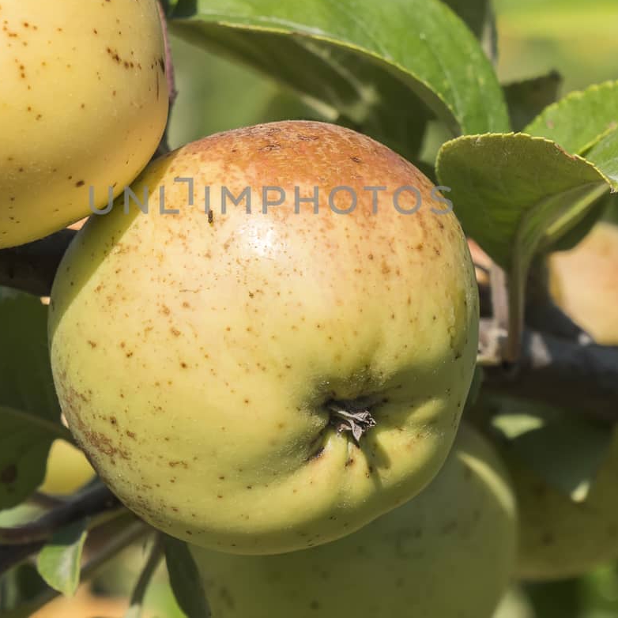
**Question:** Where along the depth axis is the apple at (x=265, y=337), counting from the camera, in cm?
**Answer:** ~27.1cm.

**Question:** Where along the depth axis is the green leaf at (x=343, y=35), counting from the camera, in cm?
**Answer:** ~31.7cm.

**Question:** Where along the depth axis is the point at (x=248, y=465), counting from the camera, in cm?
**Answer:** ~27.5cm.

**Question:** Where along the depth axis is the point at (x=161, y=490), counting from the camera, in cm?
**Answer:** ~27.9cm.

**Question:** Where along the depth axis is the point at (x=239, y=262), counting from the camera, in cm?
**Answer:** ~27.3cm.

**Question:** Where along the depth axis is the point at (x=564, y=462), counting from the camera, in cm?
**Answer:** ~35.7cm.

